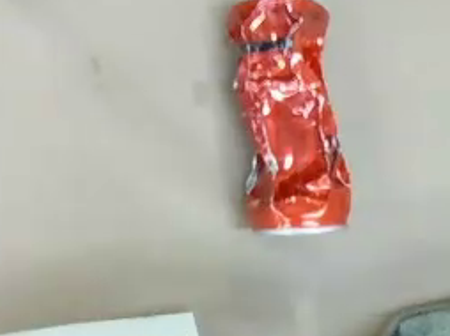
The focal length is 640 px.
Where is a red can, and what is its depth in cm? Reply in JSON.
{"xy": [300, 191], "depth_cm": 31.8}
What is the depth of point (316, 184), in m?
0.32
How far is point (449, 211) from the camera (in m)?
0.40
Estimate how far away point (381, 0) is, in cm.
36.8
